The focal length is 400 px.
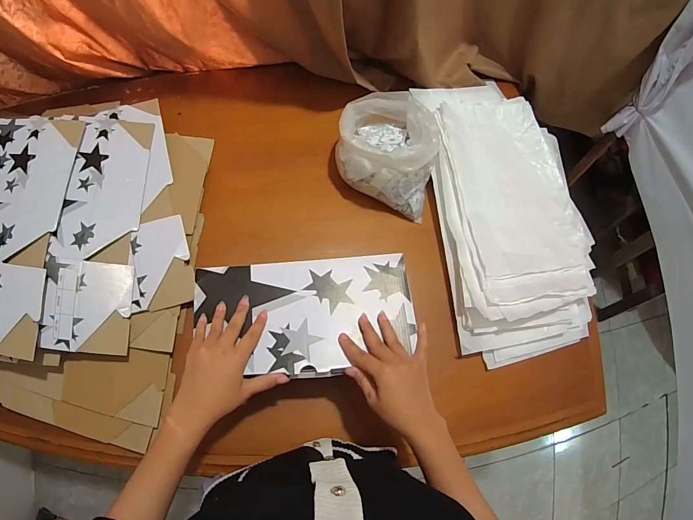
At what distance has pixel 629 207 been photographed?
1238mm

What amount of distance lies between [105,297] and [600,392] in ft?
2.80

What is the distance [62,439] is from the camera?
46.3 cm

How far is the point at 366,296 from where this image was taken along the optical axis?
1.641ft

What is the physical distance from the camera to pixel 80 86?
72.1 centimetres

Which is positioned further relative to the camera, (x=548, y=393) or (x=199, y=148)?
(x=199, y=148)

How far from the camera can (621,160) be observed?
1.31m

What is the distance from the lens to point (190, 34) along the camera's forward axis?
1.900 ft

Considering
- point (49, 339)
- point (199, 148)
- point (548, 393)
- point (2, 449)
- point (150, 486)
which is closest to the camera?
point (150, 486)

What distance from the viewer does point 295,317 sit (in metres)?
0.48

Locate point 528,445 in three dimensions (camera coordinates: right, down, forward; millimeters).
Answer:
(682, 675, 1214)

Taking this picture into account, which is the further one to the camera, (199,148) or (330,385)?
(199,148)

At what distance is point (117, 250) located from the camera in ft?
1.77

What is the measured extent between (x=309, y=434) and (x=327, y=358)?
0.16 m

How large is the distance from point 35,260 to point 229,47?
51.8 cm

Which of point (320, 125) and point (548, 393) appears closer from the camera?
point (548, 393)

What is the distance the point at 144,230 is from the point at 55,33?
1.417 ft

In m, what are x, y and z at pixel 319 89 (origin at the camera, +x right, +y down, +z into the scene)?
(-0.049, -0.350, 0.758)

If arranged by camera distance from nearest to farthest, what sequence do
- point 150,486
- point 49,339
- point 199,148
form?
point 150,486 < point 49,339 < point 199,148

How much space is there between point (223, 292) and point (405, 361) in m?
0.24

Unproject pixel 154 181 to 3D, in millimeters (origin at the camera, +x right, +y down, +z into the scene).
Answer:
(-320, -130, 596)

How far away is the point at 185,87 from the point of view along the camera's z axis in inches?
28.38

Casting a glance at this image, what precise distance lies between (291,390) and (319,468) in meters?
0.23
